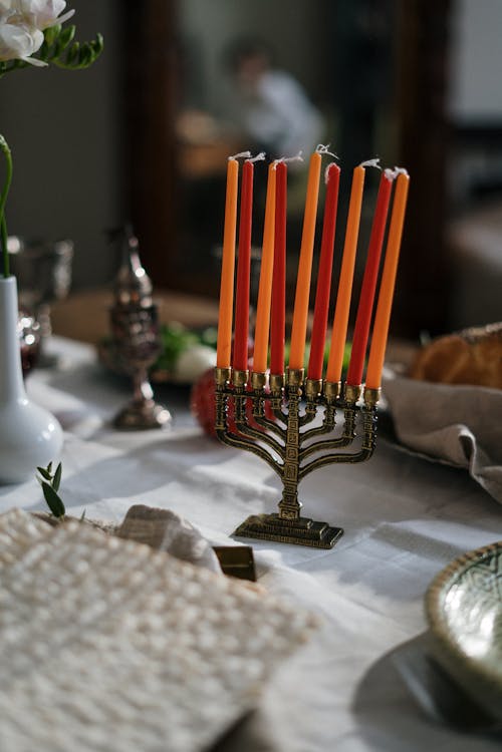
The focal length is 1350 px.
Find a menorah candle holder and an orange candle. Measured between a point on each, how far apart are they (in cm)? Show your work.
Menorah candle holder: pixel (295, 439), depth ~ 79.6 cm
Orange candle: pixel (305, 266), depth ~ 75.3 cm
Difference in the image plane ~ 9.9 cm
Depth difference = 79.6 - 75.3 = 4.3 cm
Distance = sqrt(difference in the image plane**2 + depth difference**2) = sqrt(9.9**2 + 4.3**2) = 10.8 cm
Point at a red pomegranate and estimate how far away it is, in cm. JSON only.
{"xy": [209, 408], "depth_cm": 98.3}
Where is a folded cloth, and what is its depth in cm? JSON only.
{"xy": [168, 535], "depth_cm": 73.9}
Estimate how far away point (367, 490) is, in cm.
88.7
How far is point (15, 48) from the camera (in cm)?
80.5
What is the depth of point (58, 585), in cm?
67.1
